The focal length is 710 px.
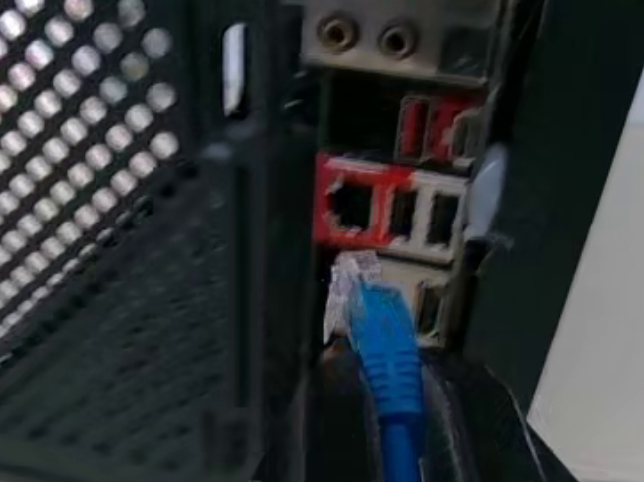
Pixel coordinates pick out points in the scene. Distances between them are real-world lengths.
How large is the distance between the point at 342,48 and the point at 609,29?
0.047 meters

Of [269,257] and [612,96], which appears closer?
[612,96]

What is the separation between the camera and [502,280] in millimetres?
154

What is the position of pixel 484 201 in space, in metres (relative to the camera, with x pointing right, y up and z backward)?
(0.034, 0.008, -0.150)

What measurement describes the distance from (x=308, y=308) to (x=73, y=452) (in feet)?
0.325

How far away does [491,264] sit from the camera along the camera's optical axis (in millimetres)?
153

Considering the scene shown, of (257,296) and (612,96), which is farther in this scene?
(257,296)

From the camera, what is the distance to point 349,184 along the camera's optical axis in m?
0.153

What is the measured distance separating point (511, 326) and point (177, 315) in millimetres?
82

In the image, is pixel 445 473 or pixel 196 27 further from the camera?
pixel 196 27

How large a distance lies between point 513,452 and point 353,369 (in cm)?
2.2

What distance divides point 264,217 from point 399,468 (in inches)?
3.60

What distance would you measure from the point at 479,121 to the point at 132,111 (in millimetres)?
72

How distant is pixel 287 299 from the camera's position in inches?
6.62

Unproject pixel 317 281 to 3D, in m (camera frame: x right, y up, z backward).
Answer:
(-0.001, -0.010, -0.165)

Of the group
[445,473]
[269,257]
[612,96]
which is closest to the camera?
[445,473]

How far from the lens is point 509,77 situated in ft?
0.451

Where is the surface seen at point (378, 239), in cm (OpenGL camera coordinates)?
(1.3, 0.0, -15.8)

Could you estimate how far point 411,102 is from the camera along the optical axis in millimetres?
144

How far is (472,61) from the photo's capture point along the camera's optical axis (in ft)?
0.444

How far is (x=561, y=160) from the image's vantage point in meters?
0.139

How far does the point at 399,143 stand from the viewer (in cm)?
14.8

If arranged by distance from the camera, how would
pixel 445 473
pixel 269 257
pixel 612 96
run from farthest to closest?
pixel 269 257
pixel 612 96
pixel 445 473
